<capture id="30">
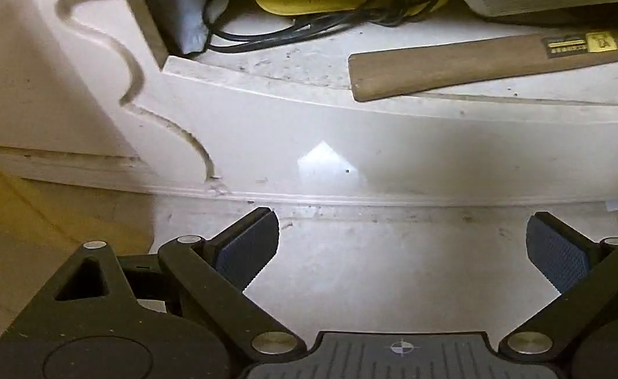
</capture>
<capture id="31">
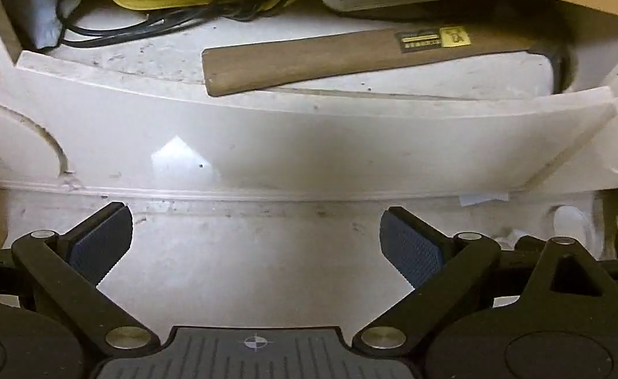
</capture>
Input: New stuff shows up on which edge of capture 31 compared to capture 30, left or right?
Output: Right.
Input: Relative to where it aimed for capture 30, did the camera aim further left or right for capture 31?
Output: Right.
